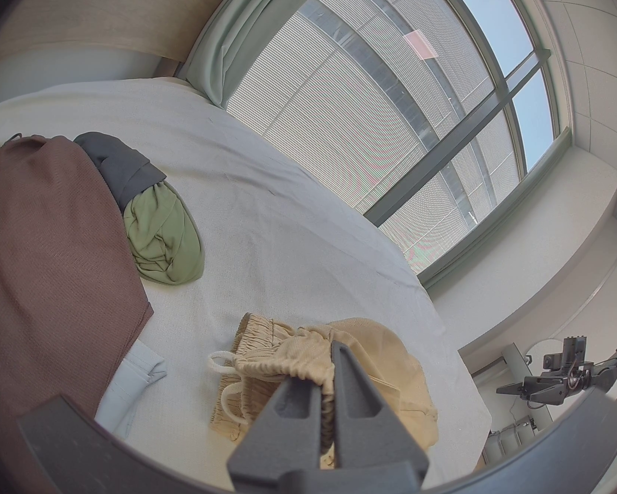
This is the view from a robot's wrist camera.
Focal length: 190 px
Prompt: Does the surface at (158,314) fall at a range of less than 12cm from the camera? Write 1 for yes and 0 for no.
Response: 0

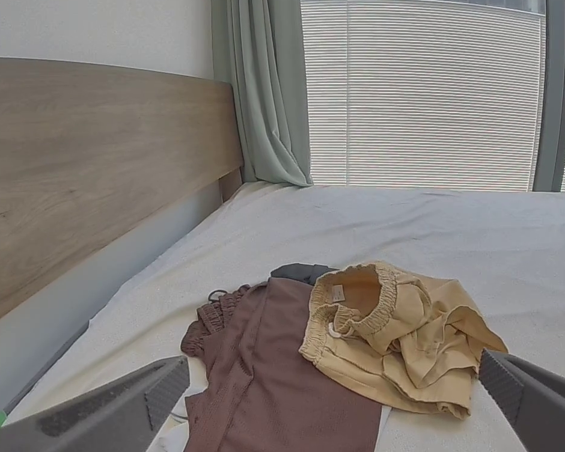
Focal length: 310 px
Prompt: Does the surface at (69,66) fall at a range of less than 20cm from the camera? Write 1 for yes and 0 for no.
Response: 0

